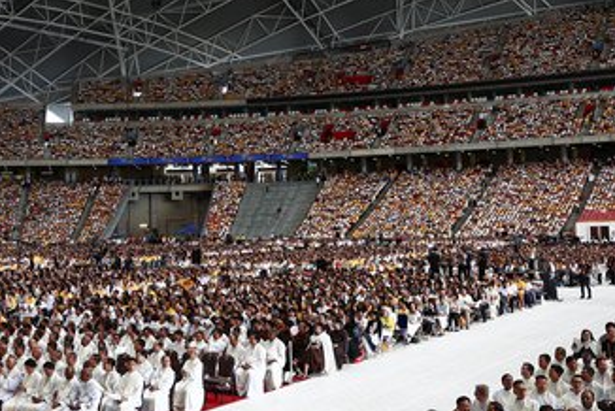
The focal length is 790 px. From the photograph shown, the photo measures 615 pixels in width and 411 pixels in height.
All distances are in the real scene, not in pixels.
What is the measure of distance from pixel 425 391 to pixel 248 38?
46539 millimetres

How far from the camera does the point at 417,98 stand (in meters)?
59.8

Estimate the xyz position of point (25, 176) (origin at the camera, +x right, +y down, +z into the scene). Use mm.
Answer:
(-22730, -2331, 62349)

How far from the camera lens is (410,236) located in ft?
157

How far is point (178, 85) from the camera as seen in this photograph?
210 ft

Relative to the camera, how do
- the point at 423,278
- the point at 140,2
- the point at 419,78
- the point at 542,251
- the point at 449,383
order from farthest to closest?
the point at 419,78, the point at 140,2, the point at 542,251, the point at 423,278, the point at 449,383

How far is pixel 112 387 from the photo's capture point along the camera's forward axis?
1273cm

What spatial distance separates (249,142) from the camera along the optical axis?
6062cm

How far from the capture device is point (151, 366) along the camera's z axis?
13.6 meters

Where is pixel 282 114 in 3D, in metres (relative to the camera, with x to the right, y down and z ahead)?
(-2.06, -7.28, 62.48)

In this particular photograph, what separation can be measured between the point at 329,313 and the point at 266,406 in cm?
482

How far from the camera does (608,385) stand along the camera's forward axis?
11474 millimetres

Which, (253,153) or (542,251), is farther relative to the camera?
(253,153)

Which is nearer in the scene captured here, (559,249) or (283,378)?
(283,378)

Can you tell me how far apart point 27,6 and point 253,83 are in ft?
71.5

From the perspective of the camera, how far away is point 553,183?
162 ft

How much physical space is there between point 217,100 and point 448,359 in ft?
156

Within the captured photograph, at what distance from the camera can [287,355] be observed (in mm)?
16882

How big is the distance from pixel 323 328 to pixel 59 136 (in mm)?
49781

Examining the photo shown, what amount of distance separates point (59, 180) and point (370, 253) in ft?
113

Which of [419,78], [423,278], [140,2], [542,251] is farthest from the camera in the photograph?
[419,78]

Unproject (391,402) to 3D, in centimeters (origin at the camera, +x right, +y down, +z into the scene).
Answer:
(139, 330, 1393)

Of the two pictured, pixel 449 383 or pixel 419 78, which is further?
pixel 419 78
